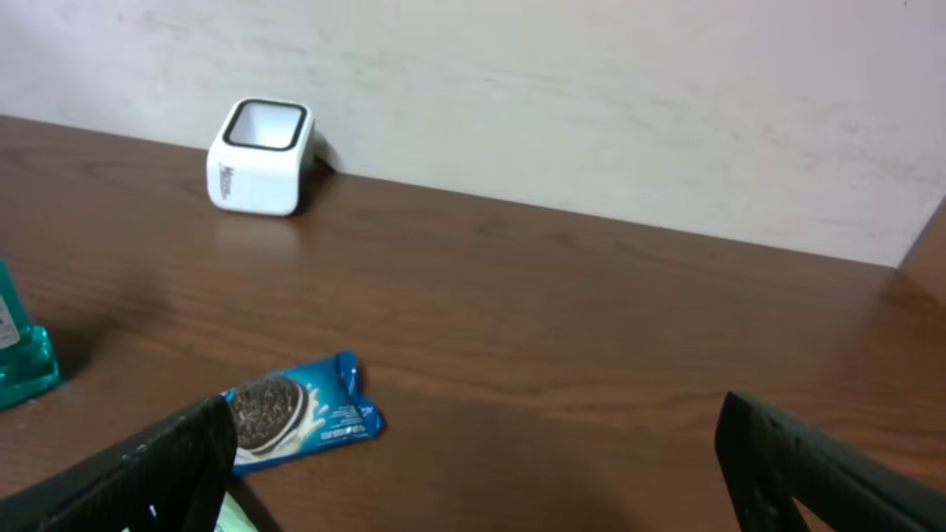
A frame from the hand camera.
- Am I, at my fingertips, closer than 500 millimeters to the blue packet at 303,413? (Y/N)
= Y
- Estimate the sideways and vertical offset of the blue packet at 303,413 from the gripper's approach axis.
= left: 89 millimeters, down: 108 millimeters
